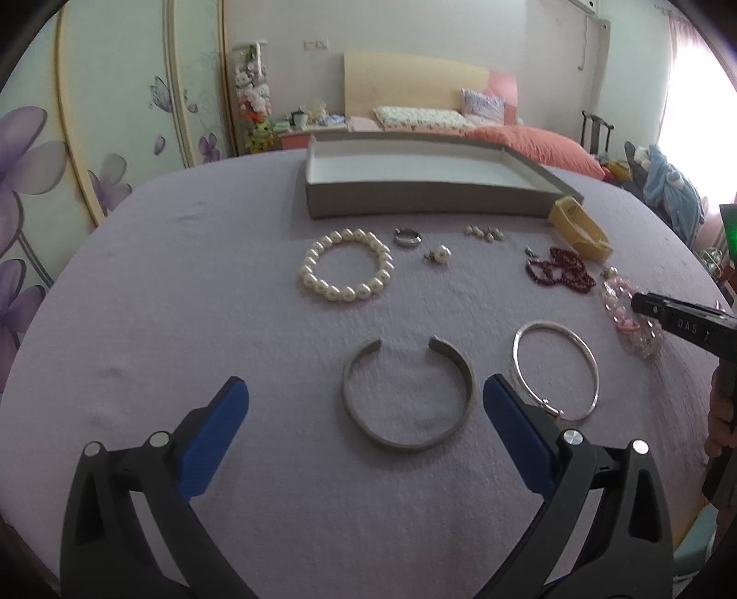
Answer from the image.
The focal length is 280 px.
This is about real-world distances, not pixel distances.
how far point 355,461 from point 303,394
4.3 centimeters
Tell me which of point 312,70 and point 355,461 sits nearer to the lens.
Point 355,461
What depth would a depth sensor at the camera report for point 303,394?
13.5 centimeters
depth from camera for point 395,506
9.8 centimeters
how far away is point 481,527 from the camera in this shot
8.7 centimeters
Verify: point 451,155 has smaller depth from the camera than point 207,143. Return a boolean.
True
